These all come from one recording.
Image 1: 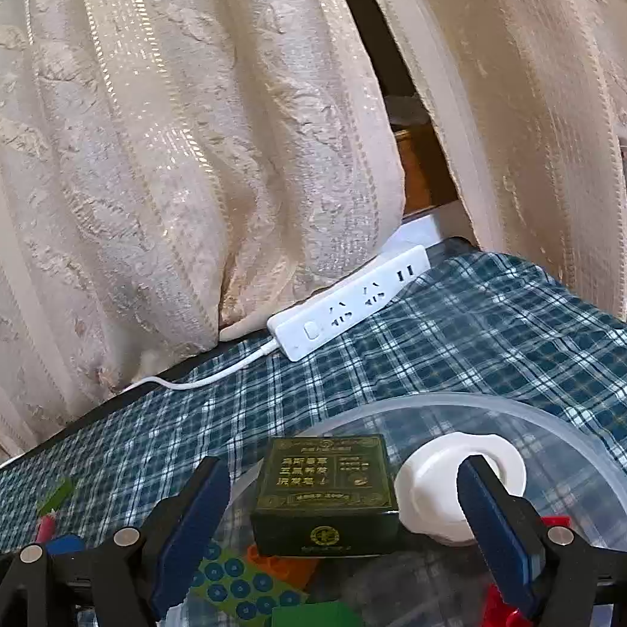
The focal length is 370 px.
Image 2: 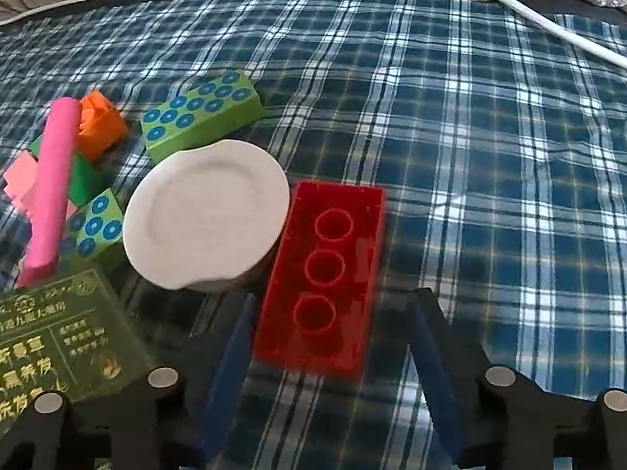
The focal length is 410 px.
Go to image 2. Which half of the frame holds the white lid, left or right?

left

